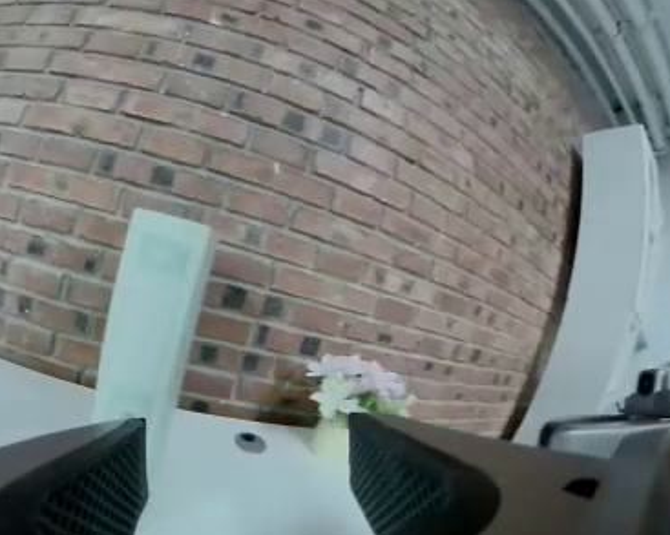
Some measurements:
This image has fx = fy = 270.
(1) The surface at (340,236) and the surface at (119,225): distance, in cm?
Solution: 41.4 cm
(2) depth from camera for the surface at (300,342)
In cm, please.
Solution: 54.1 cm
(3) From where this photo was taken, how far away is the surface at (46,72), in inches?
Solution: 10.7 in
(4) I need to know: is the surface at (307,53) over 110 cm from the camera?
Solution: nope
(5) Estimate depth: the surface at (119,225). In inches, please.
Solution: 14.6 in
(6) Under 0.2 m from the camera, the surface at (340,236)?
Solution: nope
